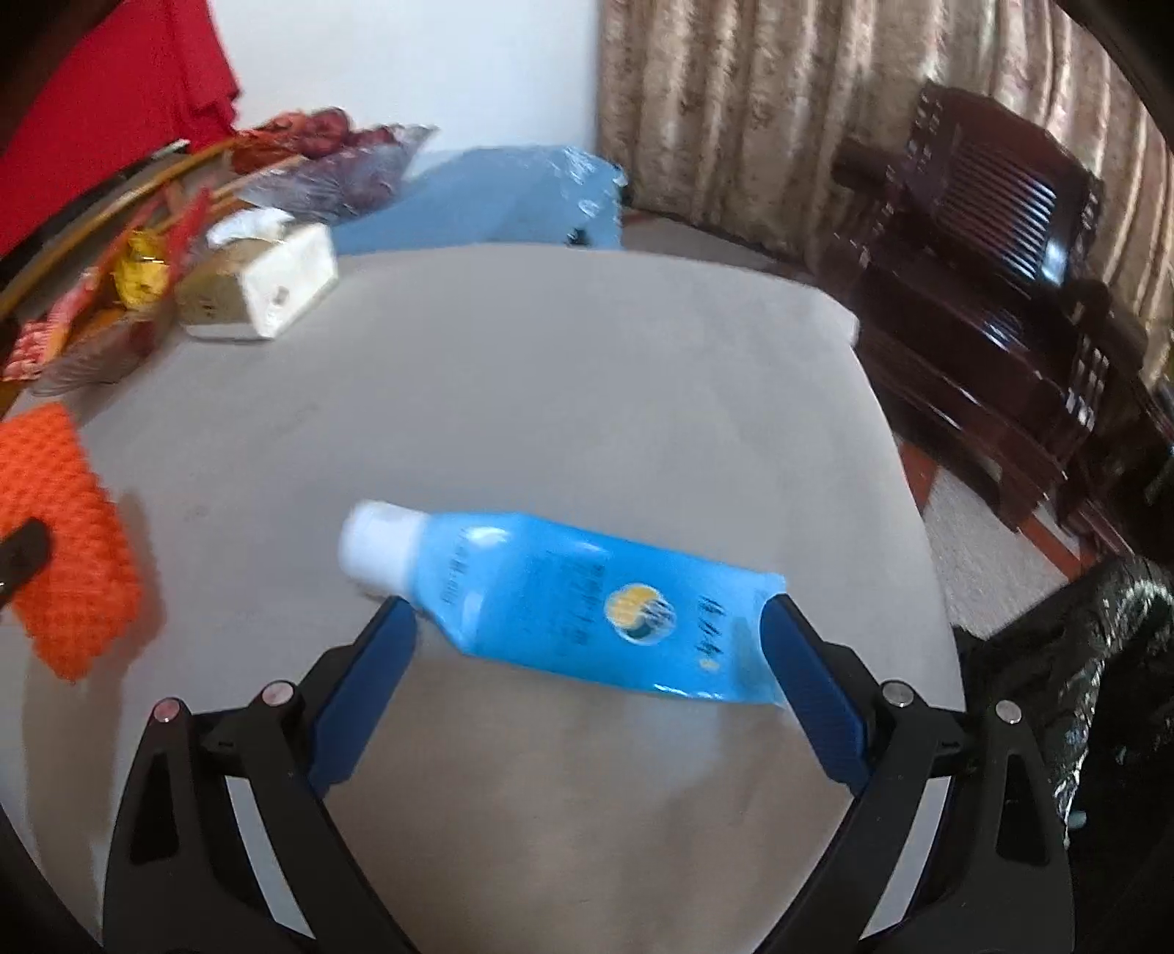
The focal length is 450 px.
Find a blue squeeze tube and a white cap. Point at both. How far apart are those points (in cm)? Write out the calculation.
Blue squeeze tube: at (527, 591), depth: about 11.9 cm
White cap: at (381, 534), depth: about 12.1 cm
Difference across the image: about 4.6 cm
Depth difference = 12.1 - 11.9 = 0.2 cm
Straight-line distance = sqrt(difference across the image^2 + depth difference^2) = sqrt(4.6^2 + 0.2^2) = 4.6 cm
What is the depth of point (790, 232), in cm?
148.9
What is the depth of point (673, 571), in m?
0.13
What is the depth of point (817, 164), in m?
1.22
